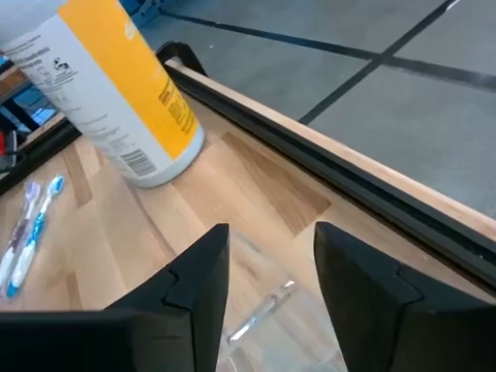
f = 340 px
(1) What's the depth to the toothbrush seen at (54, 190)? Round it. Reply in plain English.
Solution: The camera is separated from the toothbrush seen at (54, 190) by 46 cm.
(2) What's the sideways correction so the jaws line up with the toothbrush seen at (54, 190)? Round it. Reply in plain English.
Solution: The sideways correction needed to align the end effector with the toothbrush seen at (54, 190) is 28 cm to the left.
